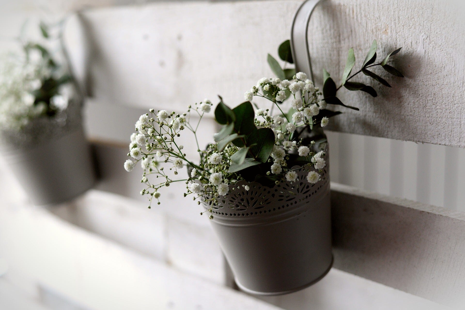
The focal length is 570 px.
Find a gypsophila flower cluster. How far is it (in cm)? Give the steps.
Position in the image: (221, 155)
Edges: (124, 167), (326, 121)
Size in pixels = sqrt((326 - 124)^2 + (167 - 121)^2) = 207 px
True size ≈ 20.2 cm
Depth = focal length * true size / size in pixels = 570 * 20.2 / 207 = 55.6 cm
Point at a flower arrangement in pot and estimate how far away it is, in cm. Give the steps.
Position in the image: (258, 175)
Edges: (269, 56), (271, 293)
Size in pixels = sqrt((271 - 269)^2 + (293 - 56)^2) = 237 px
True size ≈ 23.5 cm
Depth = focal length * true size / size in pixels = 570 * 23.5 / 237 = 56.5 cm
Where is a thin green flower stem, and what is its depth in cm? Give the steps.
Position in the image: (357, 73)
Edges: (336, 88), (380, 62)
Size in pixels = sqrt((380 - 336)^2 + (88 - 62)^2) = 51 px
True size ≈ 4.9 cm
Depth = focal length * true size / size in pixels = 570 * 4.9 / 51 = 54.8 cm
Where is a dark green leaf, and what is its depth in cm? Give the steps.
Position in the image: (348, 65)
Edges: (343, 84), (353, 49)
Size in pixels = sqrt((353 - 343)^2 + (84 - 49)^2) = 36 px
True size ≈ 3.6 cm
Depth = focal length * true size / size in pixels = 570 * 3.6 / 36 = 57.0 cm
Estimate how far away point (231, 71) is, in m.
0.720
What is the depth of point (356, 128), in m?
0.623
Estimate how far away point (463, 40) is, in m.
0.530
